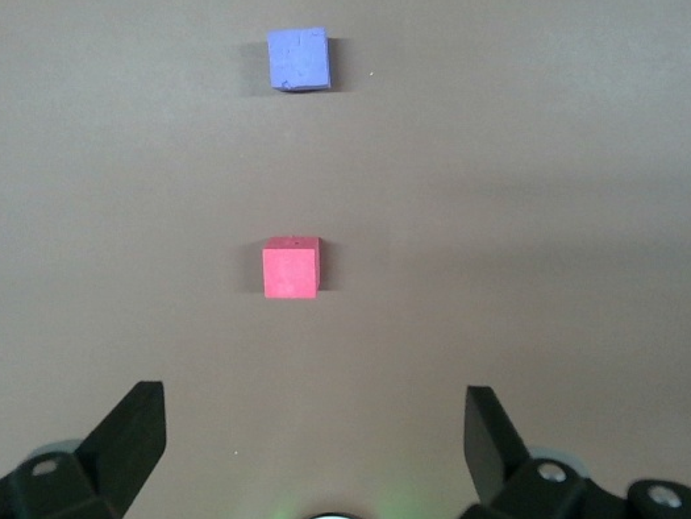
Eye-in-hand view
**Question:** If rows were numbered upward starting from the bottom edge, which of the block seen at column 298, row 52 or the red-pink cube seen at column 288, row 256 would be in a lower-numbered row?
**Answer:** The red-pink cube

**Question:** Which side of the photo, bottom or top, should a crop start from so that the red-pink cube seen at column 288, row 256 disappears before the block seen at column 298, row 52?
**Answer:** Bottom

